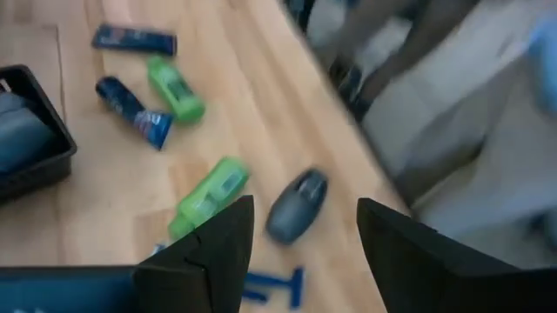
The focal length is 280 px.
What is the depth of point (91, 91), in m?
0.274
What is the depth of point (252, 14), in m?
0.391
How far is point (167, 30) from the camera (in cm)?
33.3
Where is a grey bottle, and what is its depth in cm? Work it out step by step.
Position in the image: (296, 204)
Opposite edges: (272, 239), (323, 173)
Apparent size = sqrt((323 - 272)^2 + (239 - 173)^2) = 83 px
Physical size: about 8.6 cm
Distance from the camera = focal length * physical size / apparent size = 280 * 8.6 / 83 = 29.0 cm
